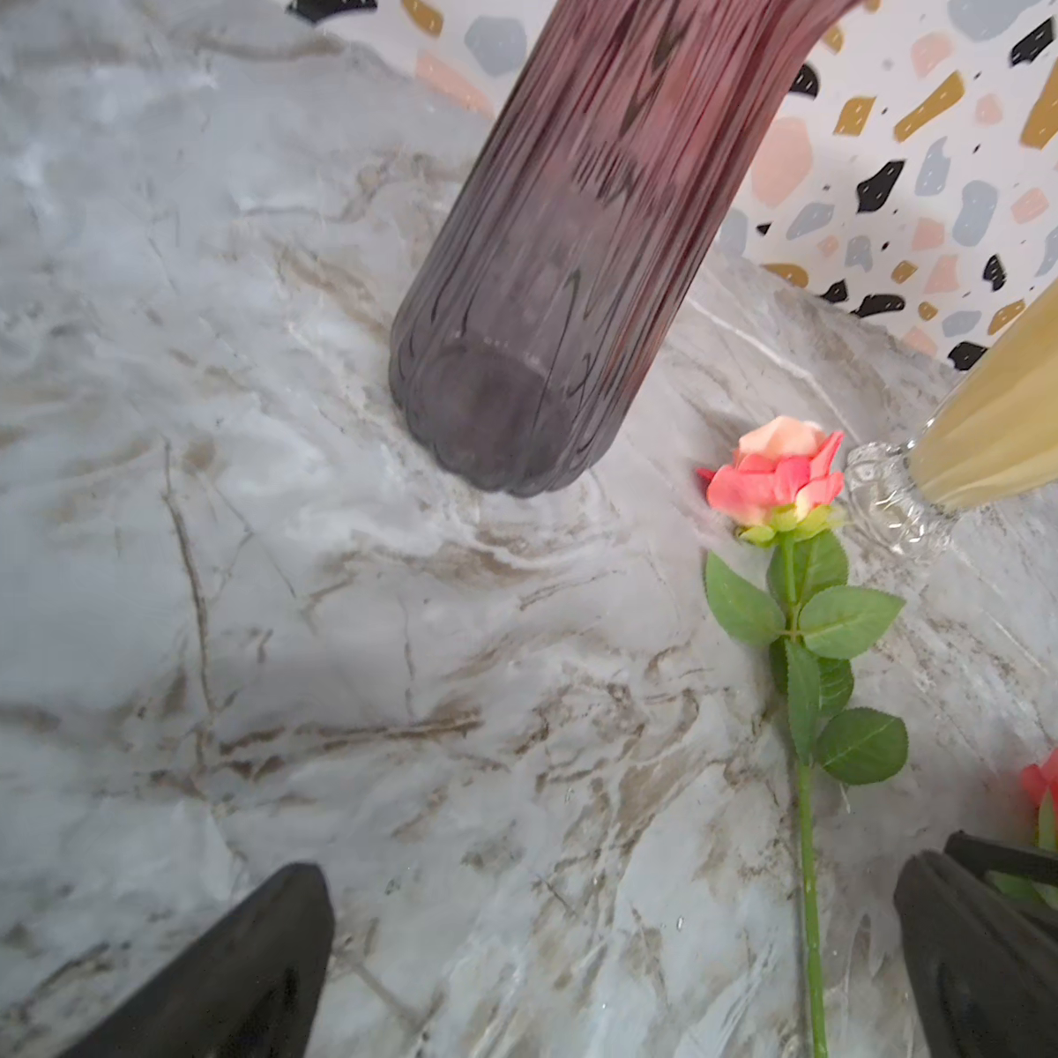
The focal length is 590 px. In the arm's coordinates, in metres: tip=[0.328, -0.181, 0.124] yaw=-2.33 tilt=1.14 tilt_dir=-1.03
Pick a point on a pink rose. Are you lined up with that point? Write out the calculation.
Pink rose: pixel (784, 479)
Spot straight below the gripper: (423, 931)
Error right in the image ≈ 0.139 m
Error up in the image ≈ 0.187 m
Image right, in the arm's axes = (cos(yaw), sin(yaw)) = (cos(-2.33), sin(-2.33)) = (-0.688, -0.725)
Image up, in the arm's axes = (-sin(yaw), cos(yaw)) = (0.725, -0.688)
Move = error right × image right + error up × image up = 0.139 × (-0.688, -0.725) + 0.187 × (0.725, -0.688) = (0.040, -0.229) m
Goal = tip + move = (0.328, -0.181) + (0.040, -0.229) = (0.368, -0.410) m
Length of the move = √(0.040² + (-0.229)²) = 0.232 m
Lined up (within 0.02 m)? 0.232 ≥ 0.02, so no
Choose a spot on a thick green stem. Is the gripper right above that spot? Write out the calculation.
Thick green stem: pixel (808, 835)
Spot straight below the gripper: (423, 931)
Error right in the image ≈ 0.152 m
Error up in the image ≈ 0.036 m
Image right, in the arm's axes = (cos(yaw), sin(yaw)) = (cos(-2.33), sin(-2.33)) = (-0.688, -0.725)
Image up, in the arm's axes = (-sin(yaw), cos(yaw)) = (0.725, -0.688)
Move = error right × image right + error up × image up = 0.152 × (-0.688, -0.725) + 0.036 × (0.725, -0.688) = (-0.078, -0.135) m
Goal = tip + move = (0.328, -0.181) + (-0.078, -0.135) = (0.250, -0.316) m
Length of the move = √((-0.078)² + (-0.135)²) = 0.156 m
Lined up (within 0.02 m)? 0.156 ≥ 0.02, so no
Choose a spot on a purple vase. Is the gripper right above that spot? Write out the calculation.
Purple vase: pixel (578, 233)
Spot straight below the gripper: (423, 931)
Error right in the image ≈ -0.013 m (as if seen from straight overhead; perspective puts the point's pixel right of the landing spot)
Error up in the image ≈ 0.164 m
Image right, in the arm's axes = (cos(yaw), sin(yaw)) = (cos(-2.33), sin(-2.33)) = (-0.688, -0.725)
Image up, in the arm's axes = (-sin(yaw), cos(yaw)) = (0.725, -0.688)
Move = error right × image right + error up × image up = -0.013 × (-0.688, -0.725) + 0.164 × (0.725, -0.688) = (0.128, -0.103) m
Goal = tip + move = (0.328, -0.181) + (0.128, -0.103) = (0.456, -0.284) m
Length of the move = √(0.128² + (-0.103)²) = 0.164 m
Lined up (within 0.02 m)? 0.164 ≥ 0.02, so no
